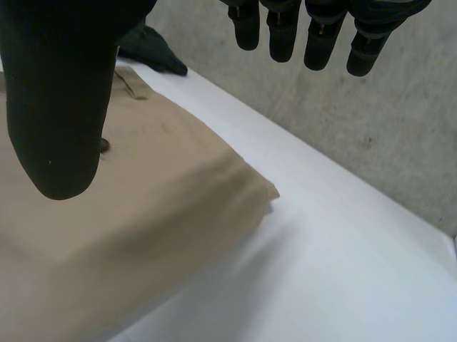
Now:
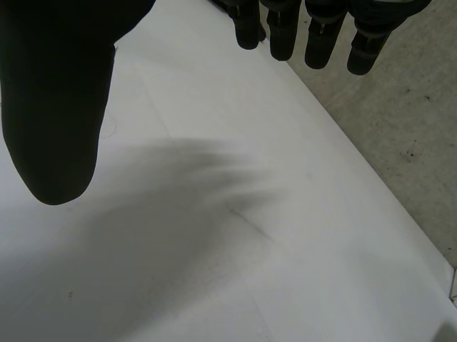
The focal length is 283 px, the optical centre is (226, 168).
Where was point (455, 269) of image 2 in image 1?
[454, 237]
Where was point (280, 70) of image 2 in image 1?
[213, 100]
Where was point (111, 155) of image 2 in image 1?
out of view
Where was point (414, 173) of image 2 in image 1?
[379, 156]
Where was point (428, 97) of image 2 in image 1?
[363, 81]
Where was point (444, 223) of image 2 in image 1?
[425, 196]
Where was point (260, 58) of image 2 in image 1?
[188, 98]
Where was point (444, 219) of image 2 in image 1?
[424, 192]
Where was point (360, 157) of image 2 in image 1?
[322, 158]
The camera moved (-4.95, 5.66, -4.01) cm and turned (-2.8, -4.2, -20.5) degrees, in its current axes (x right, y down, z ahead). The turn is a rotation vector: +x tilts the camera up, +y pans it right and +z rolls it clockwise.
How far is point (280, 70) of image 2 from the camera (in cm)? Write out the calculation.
In image 1: (213, 100)
Lens distortion: small
Without the rotation = (213, 100) rotated by (2.8, 4.2, 20.5) degrees = (261, 89)
Shift in x = 261 - 280 = -19 px
Pixels from centre = 261 - 226 = 35 px
Depth = (focal length × move right - pixels from centre × move ahead) / shift = (283 × (-4.95) - 35 × (-4.01)) / (-19) = (-1400.85 - (-140.35)) / (-19) = -1260.5 / (-19) = 66.3 cm
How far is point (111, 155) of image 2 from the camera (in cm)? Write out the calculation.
In image 1: out of view, so can't triangulate
Depth by eye ≈ 18.1 cm
